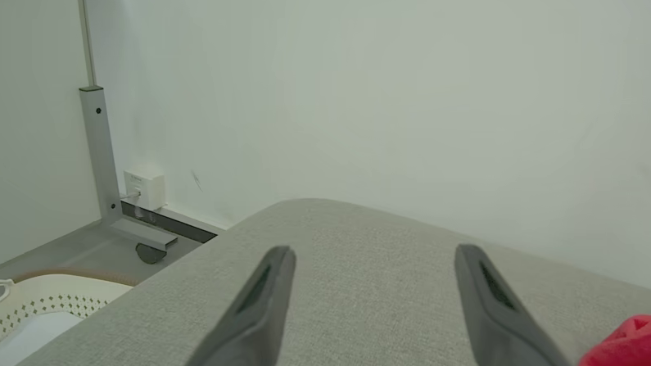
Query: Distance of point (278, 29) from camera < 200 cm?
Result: Yes.
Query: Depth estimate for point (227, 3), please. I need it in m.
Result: Roughly 0.784 m.
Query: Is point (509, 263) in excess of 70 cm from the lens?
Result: No.
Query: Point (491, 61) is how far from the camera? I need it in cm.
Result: Roughly 62.9 cm.
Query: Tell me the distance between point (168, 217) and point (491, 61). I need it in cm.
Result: Roughly 81.1 cm.
